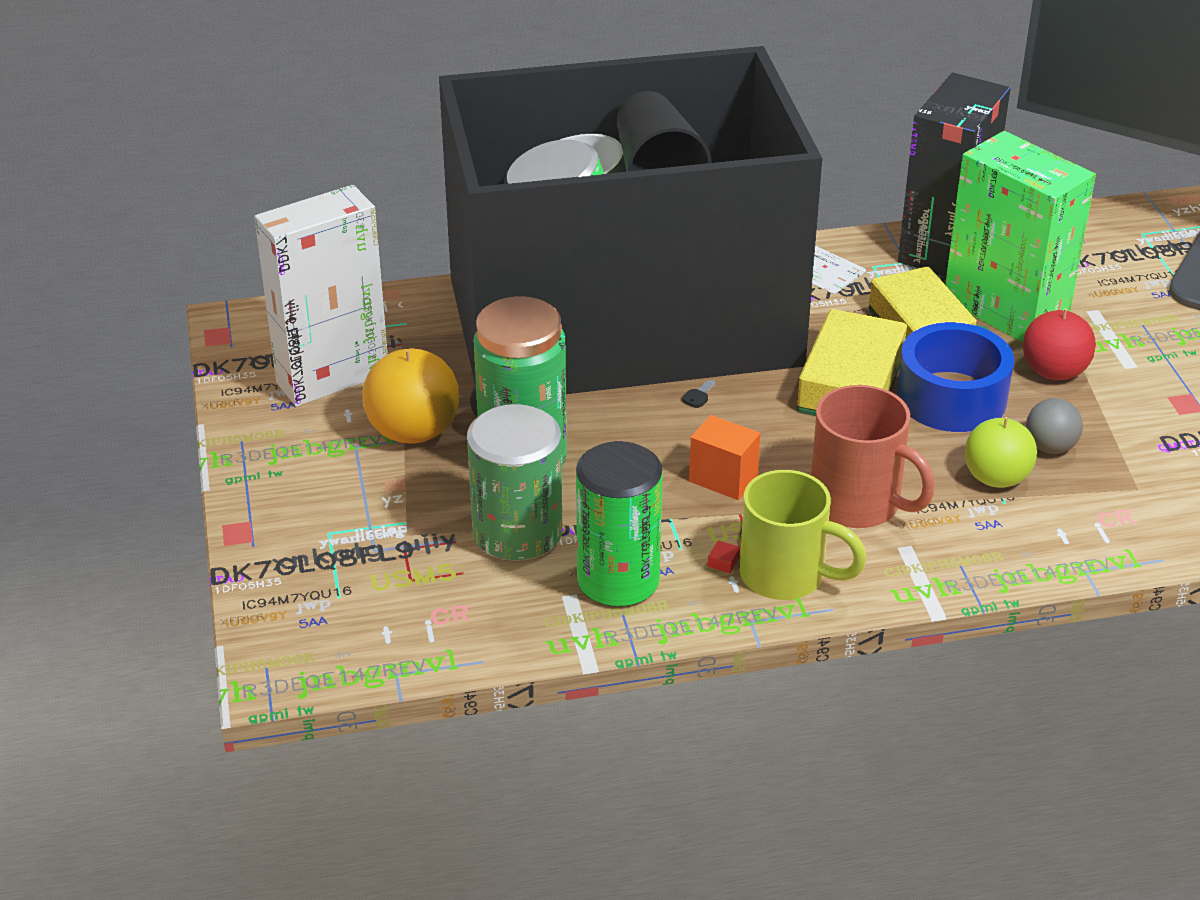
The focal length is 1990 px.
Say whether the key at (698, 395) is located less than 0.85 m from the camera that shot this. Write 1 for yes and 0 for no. 0
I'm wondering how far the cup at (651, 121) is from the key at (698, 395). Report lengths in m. 0.25
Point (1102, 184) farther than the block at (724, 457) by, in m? 1.94
